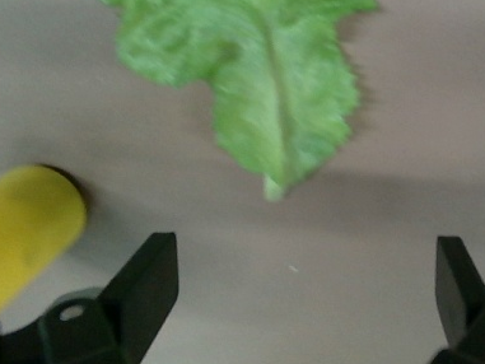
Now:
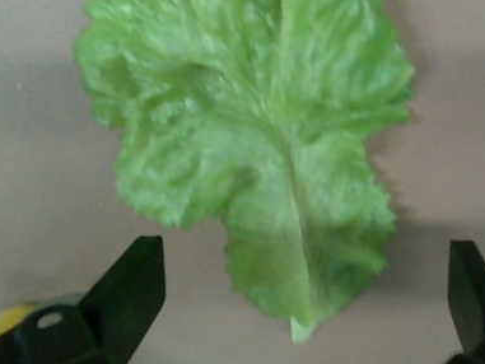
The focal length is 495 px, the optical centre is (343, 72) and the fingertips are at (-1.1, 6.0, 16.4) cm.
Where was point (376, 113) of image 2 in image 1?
[346, 3]
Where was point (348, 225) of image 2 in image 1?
[317, 100]
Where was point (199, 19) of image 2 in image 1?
out of view
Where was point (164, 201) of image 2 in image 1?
[160, 64]
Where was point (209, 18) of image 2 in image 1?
out of view
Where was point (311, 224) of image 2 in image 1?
[285, 97]
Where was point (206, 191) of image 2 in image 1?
[197, 58]
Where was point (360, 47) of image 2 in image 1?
out of view
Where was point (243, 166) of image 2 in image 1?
[228, 41]
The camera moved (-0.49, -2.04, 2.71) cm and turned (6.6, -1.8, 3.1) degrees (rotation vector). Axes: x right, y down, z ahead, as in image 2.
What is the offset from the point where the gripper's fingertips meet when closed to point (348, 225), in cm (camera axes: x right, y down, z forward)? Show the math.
In image 1: (317, 100)
Lens distortion: small
Corrected for the turn = (317, 100) rotated by (-6.6, 1.8, -3.1) degrees = (335, 159)
Shift in y = 159 - 225 = -66 px
Pixels from centre = 159 - 72 = 87 px
Depth = (focal length · move down - pixels from centre · move ahead) / shift = (495 · (-2.04) - 87 · 2.71) / (-66) = (-1009.8 - 235.77) / (-66) = -1245.57 / (-66) = 18.9 cm
Right of the camera = (x - centre x) · depth / focal length = (348 - 343) · 18.9 / 495 = 0.2 cm
Down from the camera = (y - centre y) · depth / focal length = (225 - 72) · 18.9 / 495 = 5.8 cm
Offset = (right, down, depth) - fingertips = (0.2, 5.8, 18.9) - (-1.1, 6.0, 16.4) = (1.3, -0.2, 2.5) cm
Would closing now pinch that exact spot? no
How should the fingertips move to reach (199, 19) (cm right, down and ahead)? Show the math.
In image 1: out of view, so can't triangulate
Depth ≈ 17.5 cm
Right of the camera = (x - centre x) · depth / focal length = (199 - 343) · 17.5 / 495 = -5.1 cm
Down from the camera = (y - centre y) · depth / focal length = (19 - 72) · 17.5 / 495 = -1.9 cm
Offset = (right, down, depth) - fingertips = (-5.1, -1.9, 17.5) - (-1.1, 6.0, 16.4) = (-4.0, -7.9, 1.1) cm
Would closing now pinch that exact spot? no
